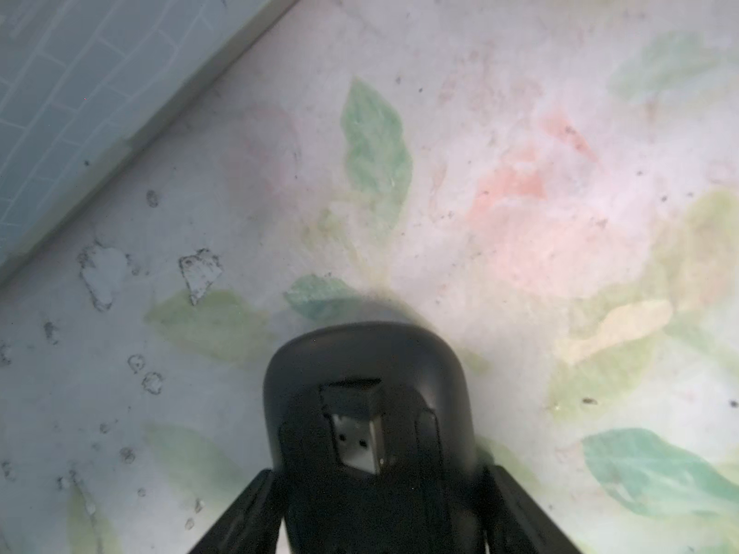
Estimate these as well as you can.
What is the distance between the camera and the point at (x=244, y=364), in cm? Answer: 9.8 centimeters
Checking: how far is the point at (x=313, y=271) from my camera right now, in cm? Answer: 9.1 centimeters
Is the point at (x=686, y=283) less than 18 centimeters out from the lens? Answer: yep
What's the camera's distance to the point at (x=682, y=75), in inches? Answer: 2.8 inches
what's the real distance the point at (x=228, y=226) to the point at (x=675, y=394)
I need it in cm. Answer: 13.1 centimeters
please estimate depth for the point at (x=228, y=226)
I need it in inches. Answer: 3.7 inches
